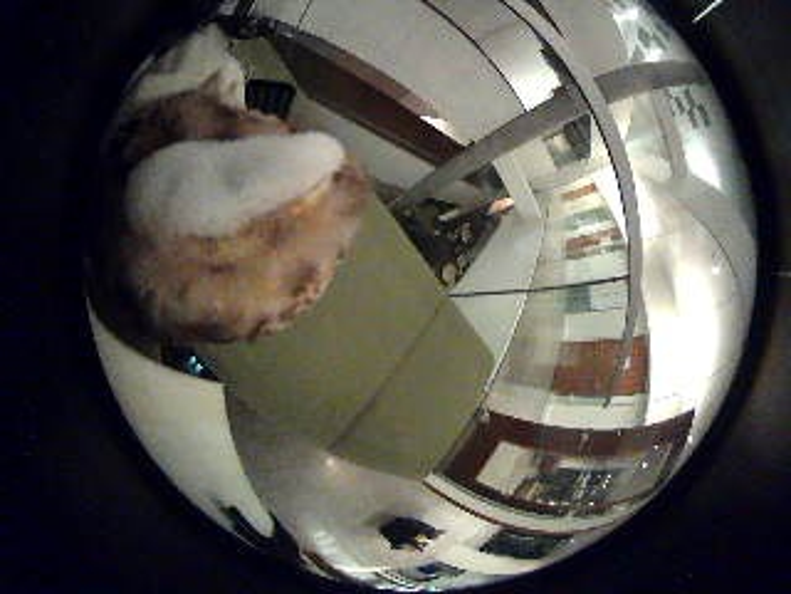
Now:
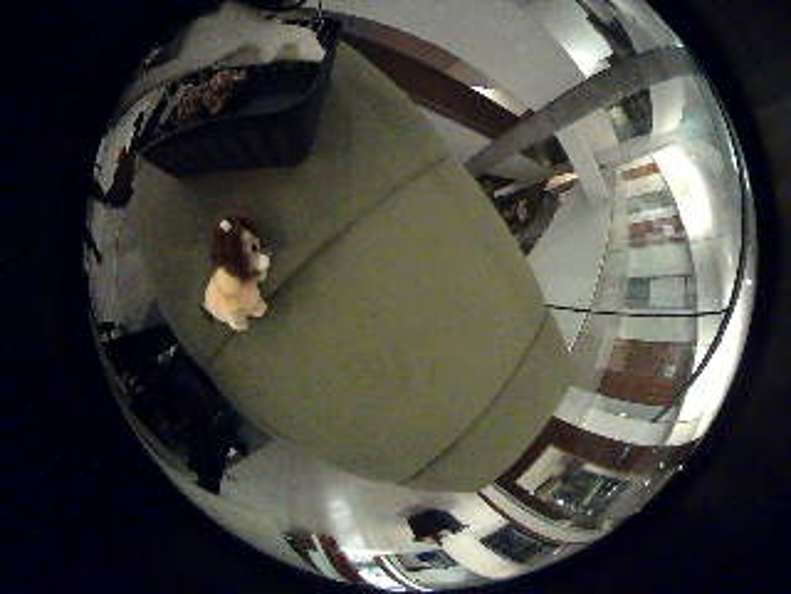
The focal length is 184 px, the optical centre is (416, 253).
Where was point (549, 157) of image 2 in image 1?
[492, 184]
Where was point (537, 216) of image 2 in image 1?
[480, 238]
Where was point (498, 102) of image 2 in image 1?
[444, 132]
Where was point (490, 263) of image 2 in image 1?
[385, 254]
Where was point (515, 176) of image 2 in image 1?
[458, 202]
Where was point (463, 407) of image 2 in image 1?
[371, 364]
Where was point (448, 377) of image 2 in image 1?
[354, 334]
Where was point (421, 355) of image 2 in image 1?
[331, 312]
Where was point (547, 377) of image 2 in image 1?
[457, 355]
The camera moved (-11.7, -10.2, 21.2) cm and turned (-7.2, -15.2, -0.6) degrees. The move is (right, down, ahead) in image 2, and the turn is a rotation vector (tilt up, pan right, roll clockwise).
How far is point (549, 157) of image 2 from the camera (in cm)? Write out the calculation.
Same point in image 1: (492, 184)
Lens distortion: too large to triangulate
Depth by eye ≈ 469.8 cm
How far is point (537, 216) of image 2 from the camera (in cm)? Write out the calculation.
Same point in image 1: (480, 238)
Lens distortion: too large to triangulate
Depth by eye ≈ 536.0 cm
